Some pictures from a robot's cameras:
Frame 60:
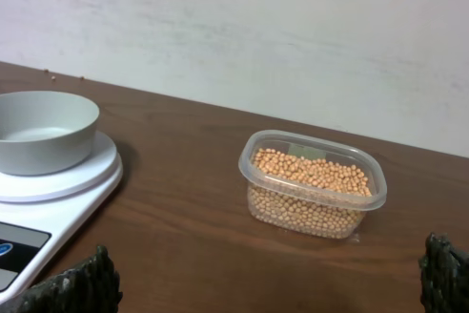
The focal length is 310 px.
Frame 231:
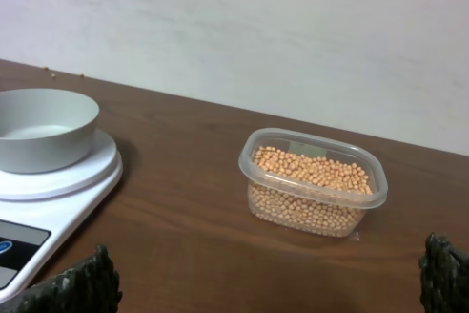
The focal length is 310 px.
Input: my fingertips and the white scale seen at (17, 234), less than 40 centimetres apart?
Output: Yep.
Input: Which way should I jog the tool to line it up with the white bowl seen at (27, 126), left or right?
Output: Confirmed: left.
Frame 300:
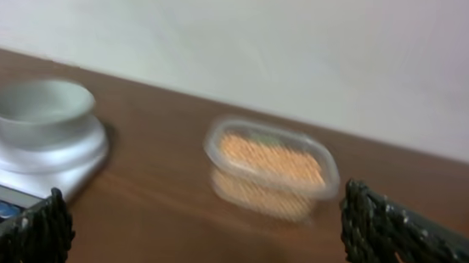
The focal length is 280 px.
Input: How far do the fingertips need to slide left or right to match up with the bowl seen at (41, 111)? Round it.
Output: Just about 23 centimetres to the left.
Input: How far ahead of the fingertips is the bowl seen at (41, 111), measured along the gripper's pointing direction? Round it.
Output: 28 centimetres forward.
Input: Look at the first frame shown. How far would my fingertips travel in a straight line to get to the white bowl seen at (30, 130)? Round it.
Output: 38 centimetres.
